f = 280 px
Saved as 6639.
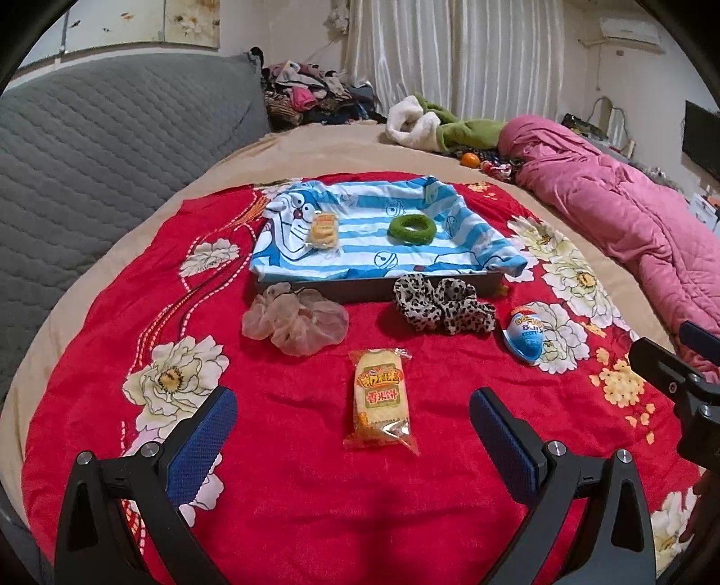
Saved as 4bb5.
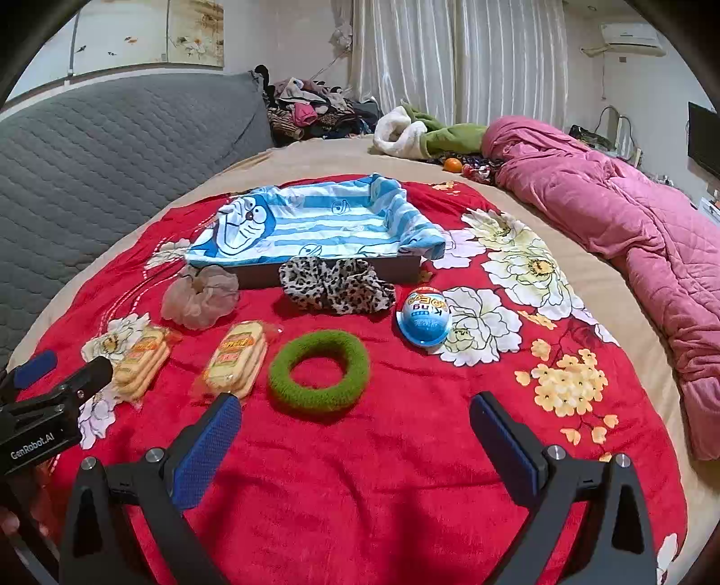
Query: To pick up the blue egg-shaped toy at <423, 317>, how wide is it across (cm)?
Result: 5.0 cm.
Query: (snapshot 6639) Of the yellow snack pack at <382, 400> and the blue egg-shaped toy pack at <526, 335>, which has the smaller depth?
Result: The yellow snack pack.
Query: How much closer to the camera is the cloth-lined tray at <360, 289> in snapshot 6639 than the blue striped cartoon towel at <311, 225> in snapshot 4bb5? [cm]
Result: 13.5 cm.
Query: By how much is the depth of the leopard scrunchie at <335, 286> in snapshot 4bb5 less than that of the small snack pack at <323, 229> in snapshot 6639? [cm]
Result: 11.7 cm.
